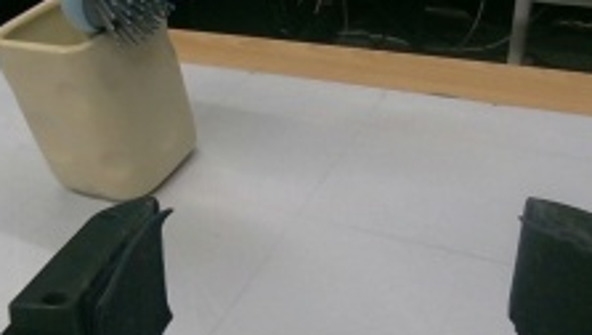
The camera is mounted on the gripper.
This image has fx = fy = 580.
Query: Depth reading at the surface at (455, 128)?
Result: Roughly 39.0 centimeters.
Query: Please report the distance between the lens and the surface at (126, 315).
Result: The depth is 8.0 centimeters.
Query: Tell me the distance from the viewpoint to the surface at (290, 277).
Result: That's 29.8 centimeters.
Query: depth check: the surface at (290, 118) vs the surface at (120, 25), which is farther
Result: It would be the surface at (290, 118).
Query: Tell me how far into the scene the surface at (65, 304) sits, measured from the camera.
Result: It's roughly 6.7 centimeters from the lens.
